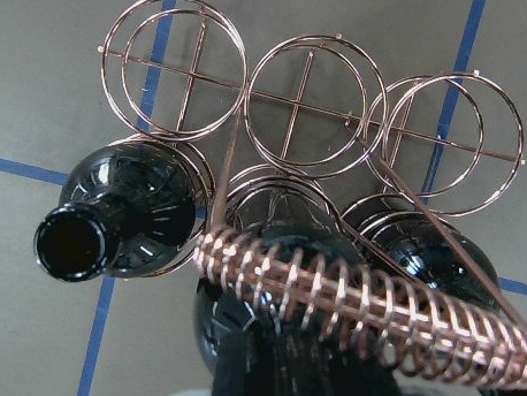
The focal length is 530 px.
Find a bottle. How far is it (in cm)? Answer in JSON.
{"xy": [122, 222], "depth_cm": 20.2}
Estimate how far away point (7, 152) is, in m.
0.432
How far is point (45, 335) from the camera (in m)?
0.455
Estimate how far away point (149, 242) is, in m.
0.258
